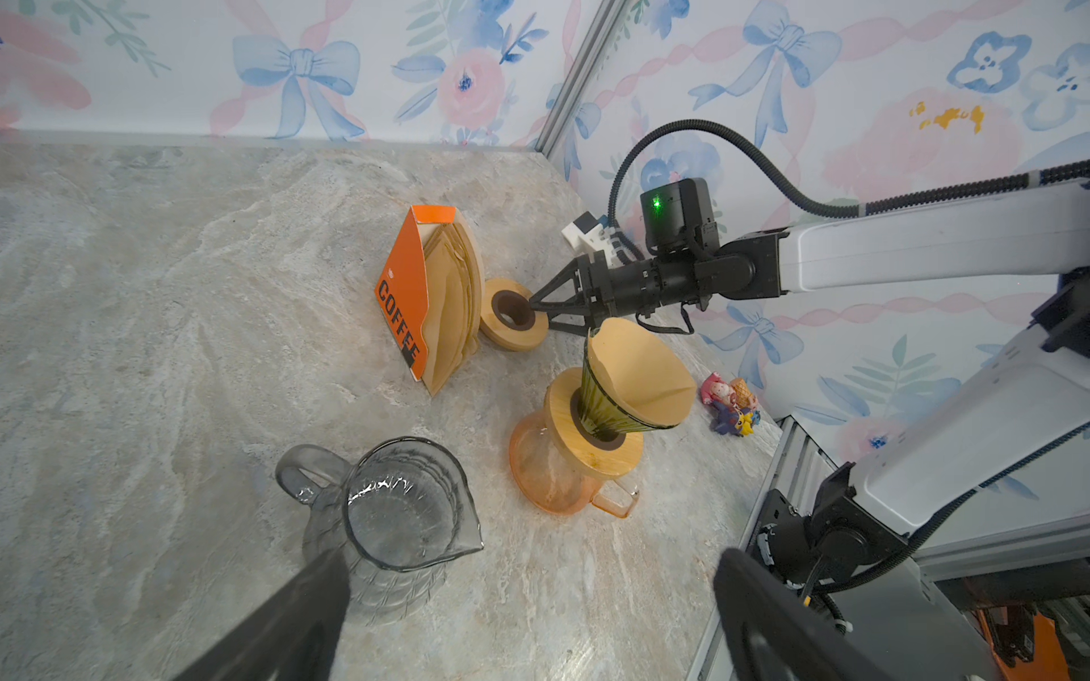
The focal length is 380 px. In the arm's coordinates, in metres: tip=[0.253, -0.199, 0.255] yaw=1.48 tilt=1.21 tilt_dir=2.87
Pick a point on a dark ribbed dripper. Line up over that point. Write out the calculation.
Dark ribbed dripper: at (595, 406)
Spot straight below the gripper: (375, 653)
Gap right in the picture ≈ 0.111 m
Gap up in the picture ≈ 0.141 m
Picture right, in the arm's axes = (cos(yaw), sin(yaw)) = (cos(1.48), sin(1.48)) = (0.091, 0.996)
Picture up, in the arm's axes = (-sin(yaw), cos(yaw)) = (-0.996, 0.091)
Move = gap right × picture right + gap up × picture up = 0.111 × (0.091, 0.996) + 0.141 × (-0.996, 0.091) = (-0.130, 0.123) m
Goal = tip + move = (0.253, -0.199) + (-0.130, 0.123) = (0.123, -0.076) m
Distance to move = √((-0.130)² + 0.123²) = 0.179 m
Lined up to begin with (within 0.02 m)? 0.179 ≥ 0.02, so no
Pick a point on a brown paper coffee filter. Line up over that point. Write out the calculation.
Brown paper coffee filter: at (643, 378)
Spot straight below the gripper: (375, 653)
Gap right in the picture ≈ 0.162 m
Gap up in the picture ≈ 0.178 m
Picture right, in the arm's axes = (cos(yaw), sin(yaw)) = (cos(1.48), sin(1.48)) = (0.091, 0.996)
Picture up, in the arm's axes = (-sin(yaw), cos(yaw)) = (-0.996, 0.091)
Move = gap right × picture right + gap up × picture up = 0.162 × (0.091, 0.996) + 0.178 × (-0.996, 0.091) = (-0.163, 0.178) m
Goal = tip + move = (0.253, -0.199) + (-0.163, 0.178) = (0.090, -0.021) m
Distance to move = √((-0.163)² + 0.178²) = 0.241 m
Lined up to begin with (within 0.02 m)? 0.241 ≥ 0.02, so no
